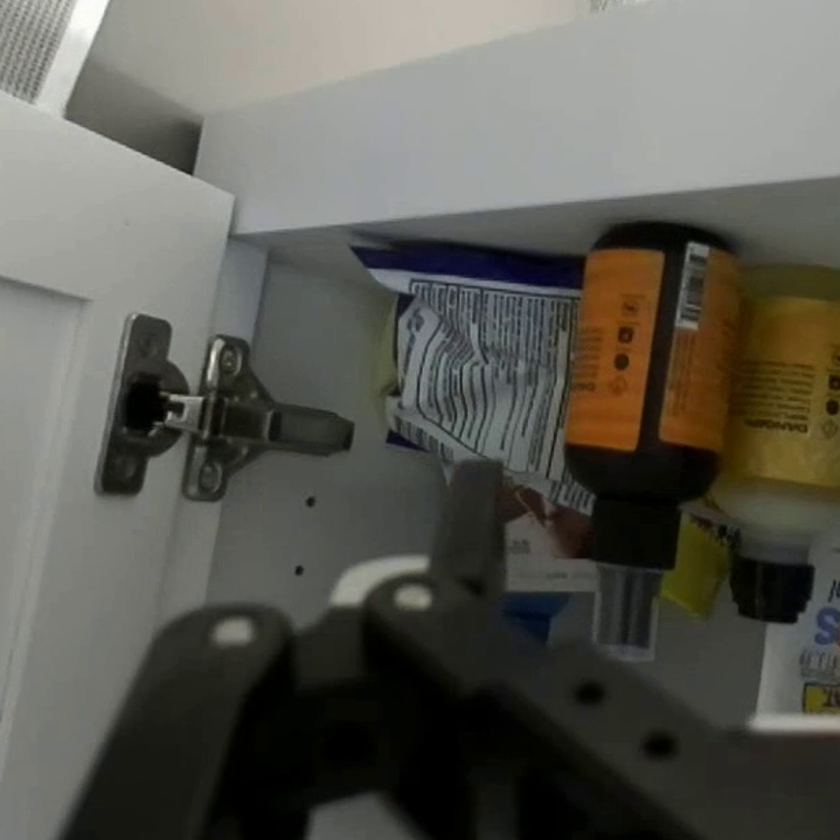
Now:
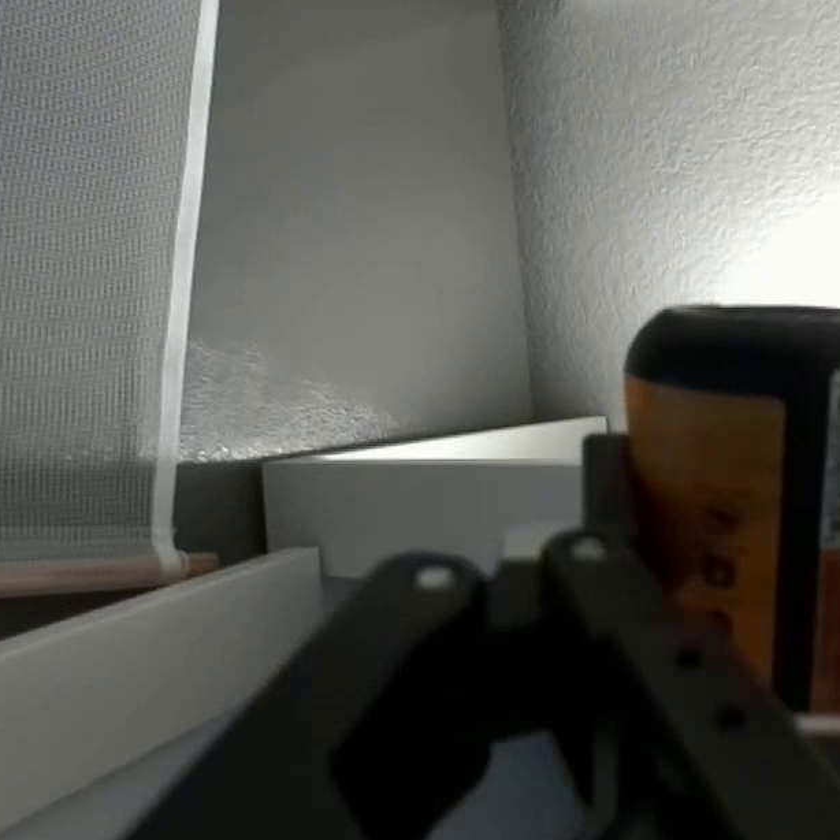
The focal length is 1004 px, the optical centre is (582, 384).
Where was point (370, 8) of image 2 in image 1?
out of view
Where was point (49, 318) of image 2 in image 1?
out of view
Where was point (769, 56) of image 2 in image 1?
out of view
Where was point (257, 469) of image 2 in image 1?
[198, 125]
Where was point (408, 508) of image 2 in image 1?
[353, 121]
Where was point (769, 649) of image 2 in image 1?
moved
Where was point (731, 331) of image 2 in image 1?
moved
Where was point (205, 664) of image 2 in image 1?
[37, 213]
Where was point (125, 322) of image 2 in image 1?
out of view
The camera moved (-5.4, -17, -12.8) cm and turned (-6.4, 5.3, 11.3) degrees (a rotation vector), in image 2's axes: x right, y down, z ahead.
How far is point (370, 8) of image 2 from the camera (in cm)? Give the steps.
Same point in image 1: out of view, so can't triangulate
Depth by eye ≈ 65.1 cm
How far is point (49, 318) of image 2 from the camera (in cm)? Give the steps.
Same point in image 1: out of view, so can't triangulate
Depth by eye ≈ 44.3 cm
